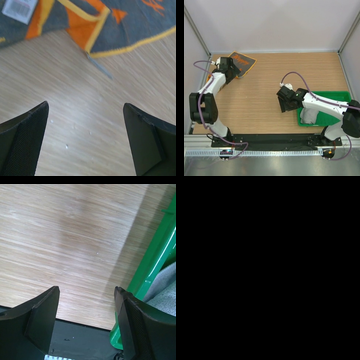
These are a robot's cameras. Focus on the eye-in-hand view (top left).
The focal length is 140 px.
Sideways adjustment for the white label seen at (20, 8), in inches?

3 inches left

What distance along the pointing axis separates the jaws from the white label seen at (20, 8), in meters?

0.11 meters

